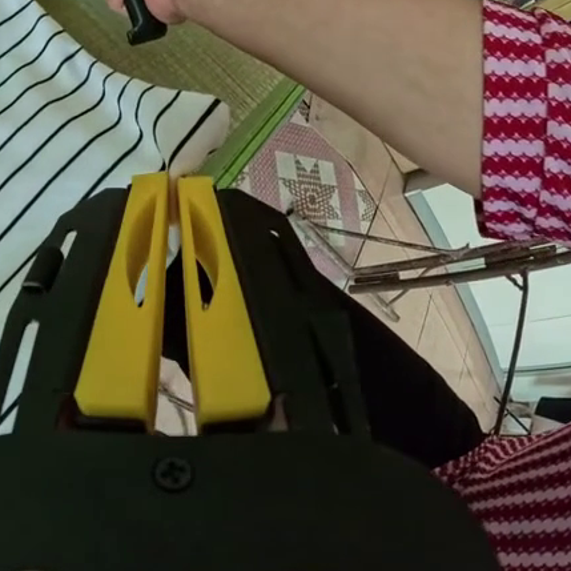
What depth does the camera see the spot at [301, 499] at? Answer in a sentence.
Answer: The range from the camera to the spot at [301, 499] is 2 inches.
The spot at [236, 101] vs the spot at [272, 373]: is the first one nearer the camera? Return a boolean.
Answer: false
Which one is deeper in the image, the spot at [234, 140] or the spot at [229, 390]? Answer in a sentence.
Answer: Of the pair the spot at [229, 390] and the spot at [234, 140], the one farther out is the spot at [234, 140].
Can you estimate how far the spot at [229, 390] is from the spot at [234, 140]? Answer in a sentence.
Answer: The distance separating the spot at [234, 140] and the spot at [229, 390] is roughly 11 inches.
How far does the spot at [208, 318] lie from the point of view of this shot? Answer in a sentence.
Answer: By my estimate, the spot at [208, 318] is 3 inches from the camera.
